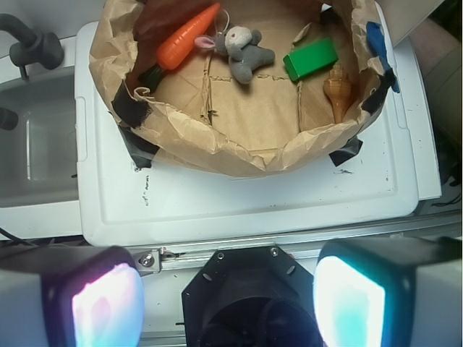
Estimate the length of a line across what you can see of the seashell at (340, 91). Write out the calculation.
Real size ≈ 3.4 cm
Edges: (327, 96), (356, 86)
Size in the image = sqrt((356 - 327)^2 + (96 - 86)^2) = 31 px
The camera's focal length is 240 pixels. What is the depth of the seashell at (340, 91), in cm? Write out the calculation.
Distance from the camera = focal length * real size / size in the image = 240 * 3.4 / 31 = 26.3 cm
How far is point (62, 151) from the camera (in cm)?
31.9
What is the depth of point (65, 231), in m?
0.286
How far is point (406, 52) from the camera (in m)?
0.288
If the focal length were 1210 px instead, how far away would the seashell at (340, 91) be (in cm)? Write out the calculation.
Distance from the camera = focal length * real size / size in the image = 1210 * 3.4 / 31 = 132.7 cm
